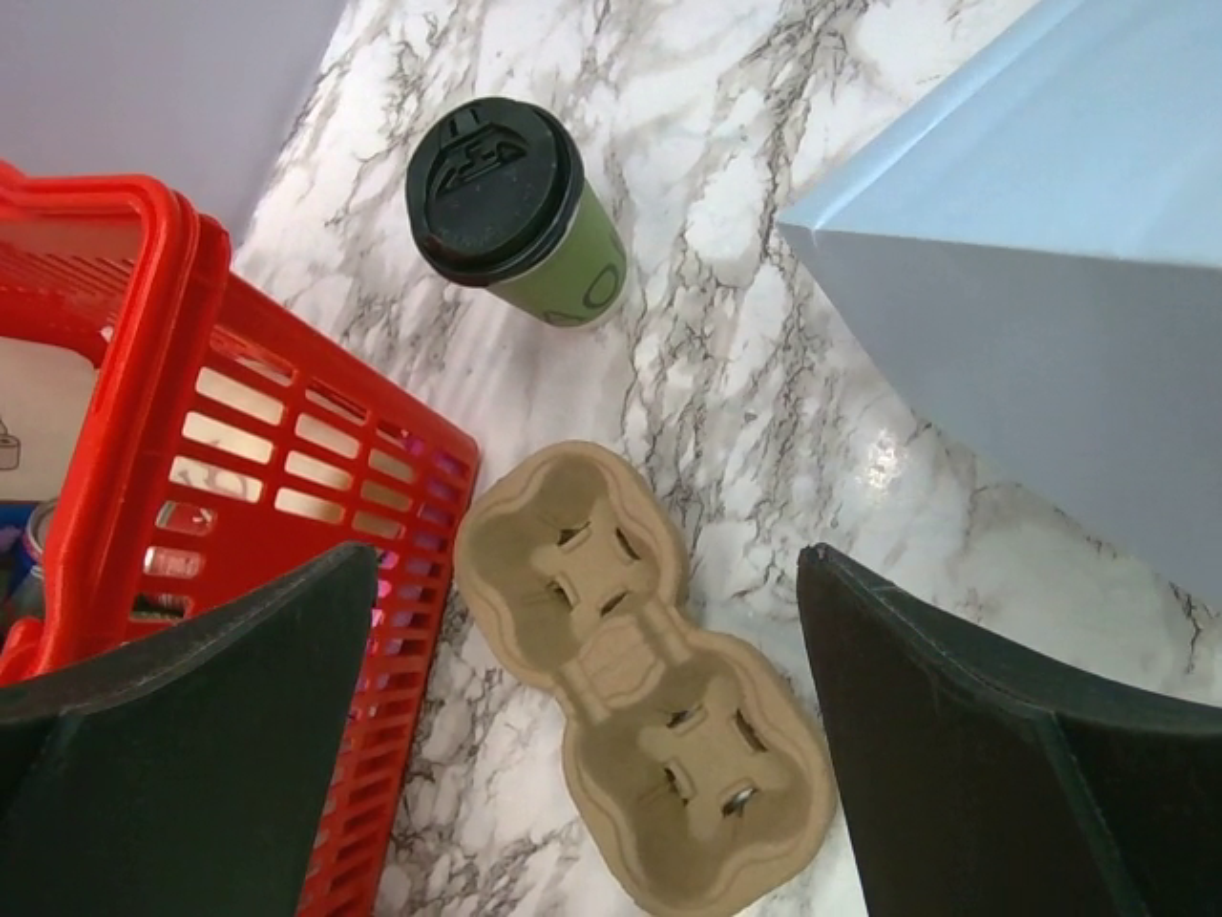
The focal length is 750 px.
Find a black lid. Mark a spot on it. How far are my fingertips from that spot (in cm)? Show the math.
Where the fingertips would meet: at (584, 562), depth ≈ 14.9 cm
Black lid: at (493, 170), depth ≈ 34.2 cm
Forward = object depth - fingertip depth = 34.2 - 14.9 = 19.3 cm
Right of the fingertips ≈ -5.0 cm
Down from the fingertips ≈ -15.5 cm
Total distance = √(forward² + right² + down²) = √(19.3² + (-5.0)² + (-15.5)²) = 25.3 cm
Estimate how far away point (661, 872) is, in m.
0.313
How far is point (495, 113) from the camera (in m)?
0.343
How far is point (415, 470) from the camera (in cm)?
38.2
